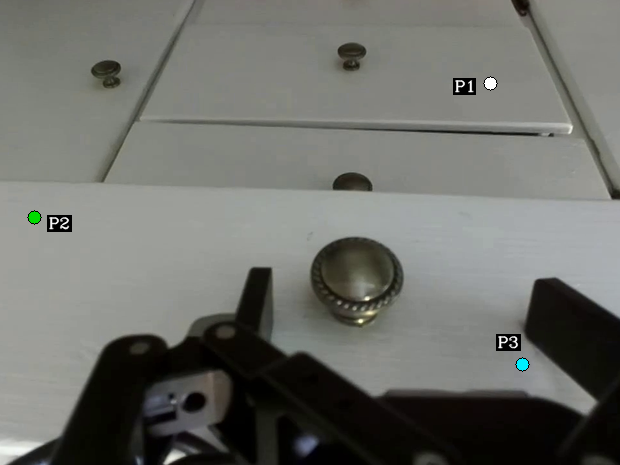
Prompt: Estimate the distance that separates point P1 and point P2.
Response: 42.7 cm

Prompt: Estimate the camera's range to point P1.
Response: 47.7 cm

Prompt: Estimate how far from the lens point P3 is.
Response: 15.9 cm

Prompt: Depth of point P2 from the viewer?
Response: 21.9 cm

